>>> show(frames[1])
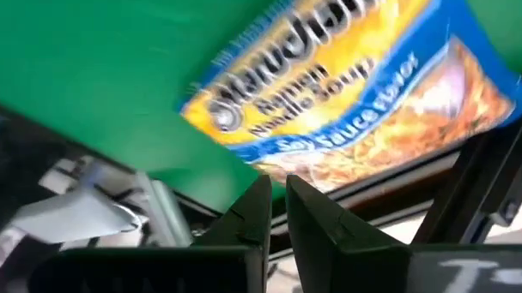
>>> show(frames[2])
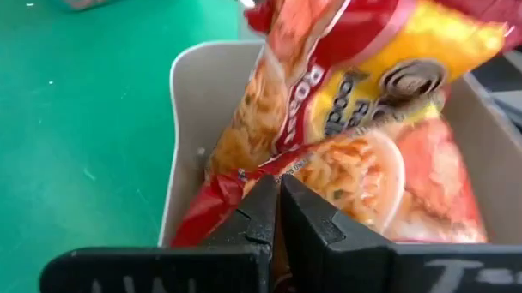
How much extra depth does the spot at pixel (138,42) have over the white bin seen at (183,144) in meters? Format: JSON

{"result_m": 0.139}

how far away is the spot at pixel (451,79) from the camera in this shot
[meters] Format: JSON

{"result_m": 0.106}

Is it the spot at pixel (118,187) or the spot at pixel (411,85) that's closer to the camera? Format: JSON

{"result": "spot at pixel (411,85)"}

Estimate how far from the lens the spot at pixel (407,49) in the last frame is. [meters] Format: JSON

{"result_m": 0.097}

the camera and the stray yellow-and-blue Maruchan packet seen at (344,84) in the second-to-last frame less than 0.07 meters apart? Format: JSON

{"result": false}

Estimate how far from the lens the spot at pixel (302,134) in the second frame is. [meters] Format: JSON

{"result_m": 0.114}

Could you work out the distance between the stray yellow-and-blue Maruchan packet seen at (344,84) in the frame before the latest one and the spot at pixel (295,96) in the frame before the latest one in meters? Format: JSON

{"result_m": 0.024}

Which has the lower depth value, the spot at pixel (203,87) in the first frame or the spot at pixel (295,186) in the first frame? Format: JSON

{"result": "spot at pixel (295,186) in the first frame"}

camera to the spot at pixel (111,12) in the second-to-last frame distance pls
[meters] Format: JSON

{"result_m": 0.143}

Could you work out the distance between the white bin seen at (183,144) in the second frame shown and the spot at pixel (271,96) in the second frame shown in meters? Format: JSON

{"result_m": 0.059}

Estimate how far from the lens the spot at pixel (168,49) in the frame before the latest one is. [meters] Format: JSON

{"result_m": 0.157}

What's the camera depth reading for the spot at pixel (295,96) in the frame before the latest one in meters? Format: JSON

{"result_m": 0.138}

